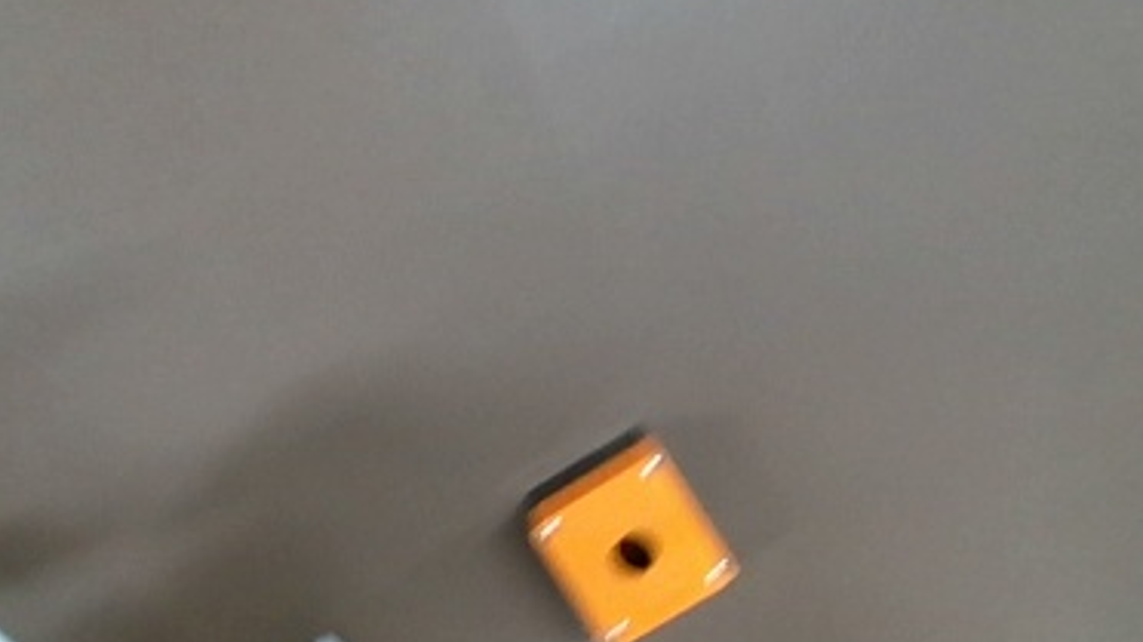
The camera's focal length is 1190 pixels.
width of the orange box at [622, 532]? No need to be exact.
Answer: 8 centimeters
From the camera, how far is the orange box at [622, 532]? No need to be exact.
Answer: 59 centimeters
